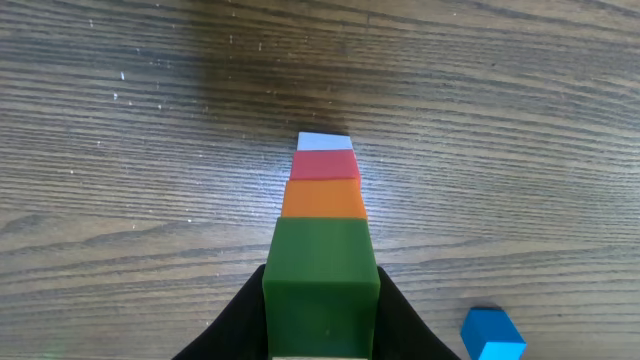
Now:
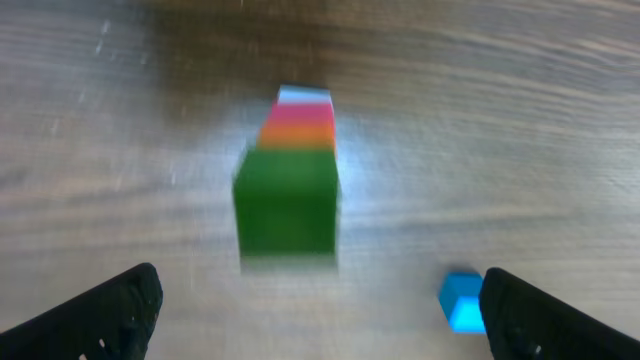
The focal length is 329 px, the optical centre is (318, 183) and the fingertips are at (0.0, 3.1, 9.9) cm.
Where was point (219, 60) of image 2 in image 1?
[237, 103]
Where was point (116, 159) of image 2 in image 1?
[131, 201]
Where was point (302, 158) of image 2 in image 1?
[333, 234]
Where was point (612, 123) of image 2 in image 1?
out of view
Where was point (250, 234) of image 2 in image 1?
[280, 327]
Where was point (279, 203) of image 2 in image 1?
[312, 294]
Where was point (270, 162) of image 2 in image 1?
[299, 239]
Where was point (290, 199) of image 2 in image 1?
[324, 290]
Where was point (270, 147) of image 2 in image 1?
[297, 218]
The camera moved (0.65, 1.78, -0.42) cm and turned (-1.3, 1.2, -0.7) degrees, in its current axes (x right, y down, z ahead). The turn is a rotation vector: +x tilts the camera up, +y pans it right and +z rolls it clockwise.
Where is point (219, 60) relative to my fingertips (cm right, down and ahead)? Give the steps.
Match in image 1: (237, 103)
Lens distortion: small
With the camera's turn undone = (237, 103) rotated by (1.3, -1.2, 0.7) degrees = (230, 94)
Shift in y = 94 - 60 = 34 px
Pixels from centre = 94 - 183 = -89 px
Depth = (focal length * move down - pixels from centre * move ahead) / shift = (329 * 1.78 - (-89) * (-0.42)) / 34 = (585.62 - 37.38) / 34 = 548.24 / 34 = 16.1 cm
Right of the camera = (x - centre x) * depth / focal length = (219 - 318) * 16.1 / 329 = -4.8 cm
Down from the camera = (y - centre y) * depth / focal length = (60 - 183) * 16.1 / 329 = -6.0 cm
From the fingertips = (right, down, depth) - fingertips = (-4.8, -6.0, 16.1) - (0.0, 3.1, 9.9) = (-4.8, -9.1, 6.2) cm
If I closed now, would that point be between the fingertips? no
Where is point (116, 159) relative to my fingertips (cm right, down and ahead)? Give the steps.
Match in image 1: (131, 201)
Lens distortion: small
With the camera's turn undone = (131, 201) rotated by (1.3, -1.2, 0.7) degrees = (122, 191)
Shift in y = 191 - 159 = 32 px
Pixels from centre = 191 - 183 = 8 px
Depth = (focal length * move down - pixels from centre * move ahead) / shift = (329 * 1.78 - 8 * (-0.42)) / 32 = (585.62 - (-3.36)) / 32 = 588.98 / 32 = 18.4 cm
Right of the camera = (x - centre x) * depth / focal length = (116 - 318) * 18.4 / 329 = -11.3 cm
Down from the camera = (y - centre y) * depth / focal length = (159 - 183) * 18.4 / 329 = -1.3 cm
From the fingertips = (right, down, depth) - fingertips = (-11.3, -1.3, 18.4) - (0.0, 3.1, 9.9) = (-11.3, -4.4, 8.5) cm
If I closed now, would that point be between the fingertips? no
